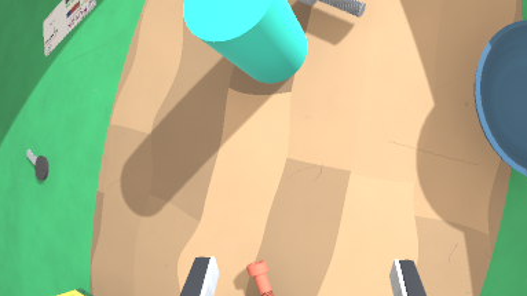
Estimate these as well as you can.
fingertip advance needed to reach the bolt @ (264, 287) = 35 millimeters.
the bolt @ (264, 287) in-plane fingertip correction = 24 millimeters to the left, 67 millimeters down.
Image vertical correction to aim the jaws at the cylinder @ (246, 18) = Up.
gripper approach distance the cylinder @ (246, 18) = 61 millimeters.
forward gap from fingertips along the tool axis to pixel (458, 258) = 35 millimeters.
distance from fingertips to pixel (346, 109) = 101 millimeters.
